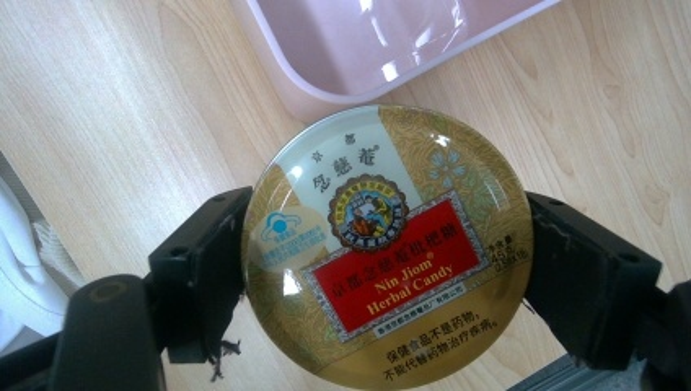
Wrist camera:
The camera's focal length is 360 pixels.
Q: distance between point 277,318 and the round gold candy tin at 388,245? No need to be exact. If something is missing from the image, reply absent.
Answer: 0.03 metres
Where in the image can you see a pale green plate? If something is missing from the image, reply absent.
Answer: absent
Relative to the camera, is point 426,43 farther off than point 465,303? True or false?
Answer: true
